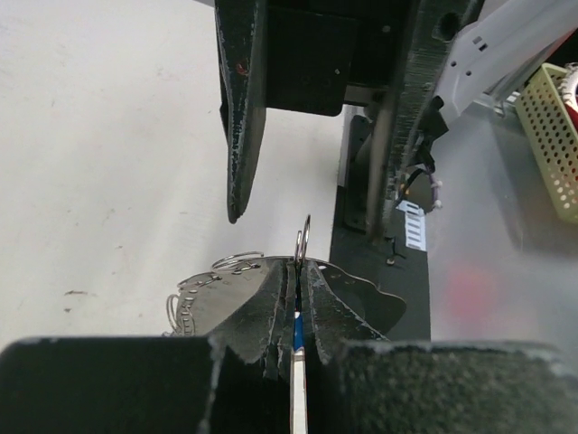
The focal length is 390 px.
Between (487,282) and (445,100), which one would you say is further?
(487,282)

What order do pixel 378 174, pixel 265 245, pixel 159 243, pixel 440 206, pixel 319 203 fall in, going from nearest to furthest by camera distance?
pixel 378 174 < pixel 159 243 < pixel 265 245 < pixel 319 203 < pixel 440 206

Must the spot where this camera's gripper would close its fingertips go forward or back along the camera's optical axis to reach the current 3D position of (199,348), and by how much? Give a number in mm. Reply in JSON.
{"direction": "back", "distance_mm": 116}

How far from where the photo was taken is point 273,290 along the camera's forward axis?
0.108 m

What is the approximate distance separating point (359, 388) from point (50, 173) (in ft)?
1.479

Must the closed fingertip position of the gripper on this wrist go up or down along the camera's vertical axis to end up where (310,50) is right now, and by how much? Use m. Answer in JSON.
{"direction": "up", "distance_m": 0.095}

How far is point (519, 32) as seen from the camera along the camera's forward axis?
1.203ft

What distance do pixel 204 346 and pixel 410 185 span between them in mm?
507

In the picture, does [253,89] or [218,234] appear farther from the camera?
[218,234]

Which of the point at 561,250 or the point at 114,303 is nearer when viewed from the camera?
the point at 114,303

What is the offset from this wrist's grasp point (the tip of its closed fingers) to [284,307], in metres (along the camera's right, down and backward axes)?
(-0.005, 0.003, 0.053)

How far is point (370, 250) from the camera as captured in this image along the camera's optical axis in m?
0.468

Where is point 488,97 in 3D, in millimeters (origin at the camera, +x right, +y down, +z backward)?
(371, -223, -715)

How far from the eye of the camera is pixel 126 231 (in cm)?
39.5

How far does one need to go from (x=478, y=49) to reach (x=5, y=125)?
19.34 inches

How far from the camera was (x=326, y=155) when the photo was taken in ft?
1.728

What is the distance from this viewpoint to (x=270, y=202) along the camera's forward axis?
46.2cm

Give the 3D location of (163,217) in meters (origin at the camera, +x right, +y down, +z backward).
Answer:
(-0.131, 0.001, -0.413)

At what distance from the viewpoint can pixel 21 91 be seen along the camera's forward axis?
44.2 centimetres

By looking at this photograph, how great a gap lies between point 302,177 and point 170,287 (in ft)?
0.688

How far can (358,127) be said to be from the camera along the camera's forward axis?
553 mm

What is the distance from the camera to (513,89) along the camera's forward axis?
689 millimetres

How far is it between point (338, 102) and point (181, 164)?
0.295 meters

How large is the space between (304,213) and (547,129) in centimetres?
46.1

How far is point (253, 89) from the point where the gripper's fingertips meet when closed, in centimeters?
7.2

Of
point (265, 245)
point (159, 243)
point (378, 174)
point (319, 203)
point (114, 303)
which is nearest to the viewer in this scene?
point (378, 174)

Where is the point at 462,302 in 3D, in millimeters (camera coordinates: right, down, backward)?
(213, 104, -469)
